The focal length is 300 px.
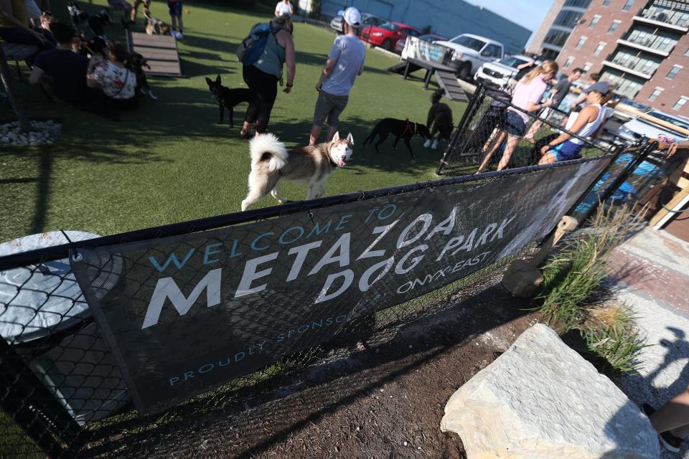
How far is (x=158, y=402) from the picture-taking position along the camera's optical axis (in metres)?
1.67

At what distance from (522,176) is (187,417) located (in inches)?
125

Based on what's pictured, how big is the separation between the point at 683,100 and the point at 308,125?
43.4 m

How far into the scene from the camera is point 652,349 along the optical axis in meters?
3.34

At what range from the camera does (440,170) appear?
20.1ft

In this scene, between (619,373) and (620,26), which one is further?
(620,26)

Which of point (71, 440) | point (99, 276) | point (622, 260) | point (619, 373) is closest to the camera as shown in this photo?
point (99, 276)

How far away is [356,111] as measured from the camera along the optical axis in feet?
27.1

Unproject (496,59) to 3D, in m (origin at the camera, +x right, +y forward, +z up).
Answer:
(8.53, 16.88, 9.58)

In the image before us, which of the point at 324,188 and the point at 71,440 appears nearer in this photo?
the point at 71,440

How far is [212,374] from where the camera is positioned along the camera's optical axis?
5.94 ft

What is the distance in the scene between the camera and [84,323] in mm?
1417

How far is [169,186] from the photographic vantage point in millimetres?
3908

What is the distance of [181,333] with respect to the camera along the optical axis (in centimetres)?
146

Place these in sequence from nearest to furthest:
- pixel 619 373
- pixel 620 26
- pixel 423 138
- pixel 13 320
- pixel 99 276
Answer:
pixel 99 276 < pixel 13 320 < pixel 619 373 < pixel 423 138 < pixel 620 26

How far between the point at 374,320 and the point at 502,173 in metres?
1.75

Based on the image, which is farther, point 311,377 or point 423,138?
point 423,138

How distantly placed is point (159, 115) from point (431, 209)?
5.55 m

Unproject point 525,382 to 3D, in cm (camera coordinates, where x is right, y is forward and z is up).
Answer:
(127, 211, -108)

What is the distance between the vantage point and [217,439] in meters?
1.92

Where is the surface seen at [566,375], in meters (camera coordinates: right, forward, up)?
(1.68, 2.27, -1.10)

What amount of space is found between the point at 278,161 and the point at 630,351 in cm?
390

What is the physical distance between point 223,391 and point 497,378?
194 centimetres
